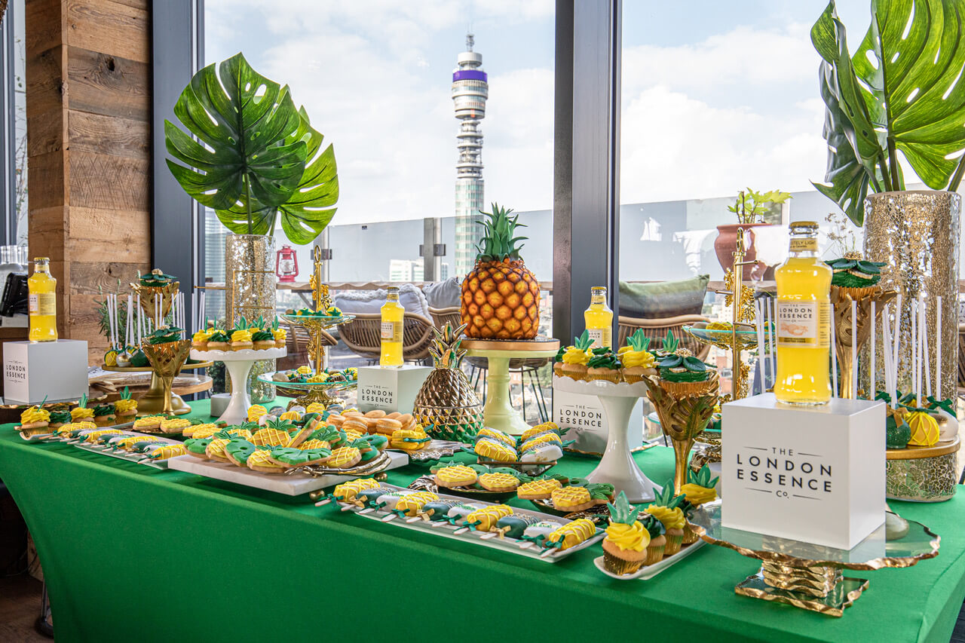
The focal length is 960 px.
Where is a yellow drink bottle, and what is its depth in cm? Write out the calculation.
Pixel: (803, 322)
Endpoints: (803, 402), (805, 221)
Apparent size = √((805 - 803)² + (402 - 221)²) = 181 px
Real size ≈ 19.2 cm
Distance = focal length · real size / apparent size = 960 · 19.2 / 181 = 101.8 cm
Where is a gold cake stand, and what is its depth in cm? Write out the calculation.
Pixel: (813, 562)
Endpoints: (693, 529), (937, 554)
Apparent size = √((937 - 693)² + (554 - 529)²) = 245 px
Real size ≈ 24.5 cm
Distance = focal length · real size / apparent size = 960 · 24.5 / 245 = 96.0 cm
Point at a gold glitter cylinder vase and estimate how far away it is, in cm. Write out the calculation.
Pixel: (250, 295)
Endpoints: (246, 234), (259, 402)
Apparent size = √((259 - 246)² + (402 - 234)²) = 169 px
Real size ≈ 41.1 cm
Distance = focal length · real size / apparent size = 960 · 41.1 / 169 = 233.5 cm
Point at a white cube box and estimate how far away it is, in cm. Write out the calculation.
Pixel: (804, 470)
Endpoints: (723, 454), (883, 484)
Apparent size = √((883 - 723)² + (484 - 454)²) = 163 px
Real size ≈ 16.3 cm
Distance = focal length · real size / apparent size = 960 · 16.3 / 163 = 96.0 cm
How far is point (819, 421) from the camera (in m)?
0.942
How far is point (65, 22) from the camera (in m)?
2.851
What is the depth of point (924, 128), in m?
1.423
